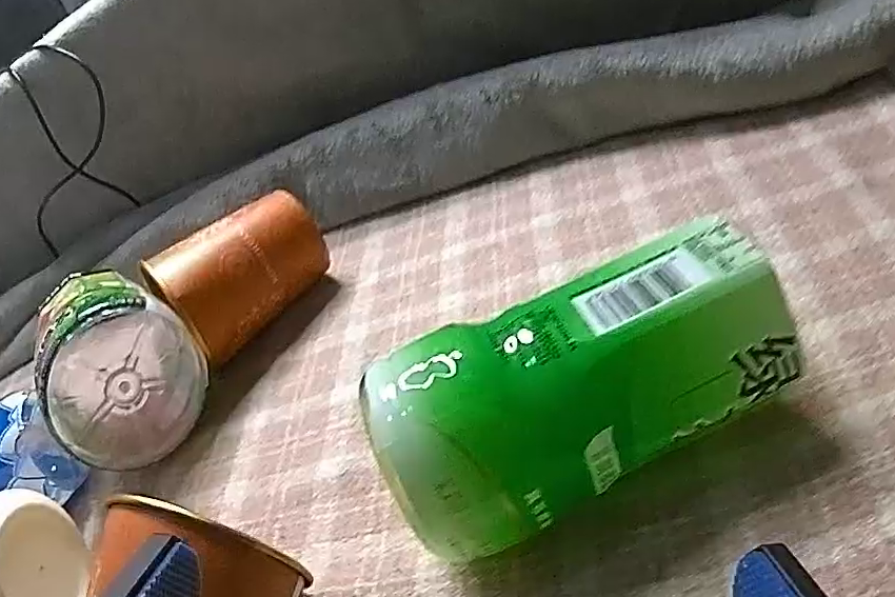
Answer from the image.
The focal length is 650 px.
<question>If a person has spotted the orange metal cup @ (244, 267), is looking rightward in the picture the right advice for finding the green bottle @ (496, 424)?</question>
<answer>yes</answer>
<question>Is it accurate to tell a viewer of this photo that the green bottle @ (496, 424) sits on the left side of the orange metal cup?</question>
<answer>no</answer>
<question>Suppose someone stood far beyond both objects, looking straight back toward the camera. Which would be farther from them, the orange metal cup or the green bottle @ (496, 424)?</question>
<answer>the green bottle</answer>
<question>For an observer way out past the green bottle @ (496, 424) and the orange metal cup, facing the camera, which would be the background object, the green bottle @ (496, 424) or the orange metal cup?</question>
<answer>the green bottle</answer>
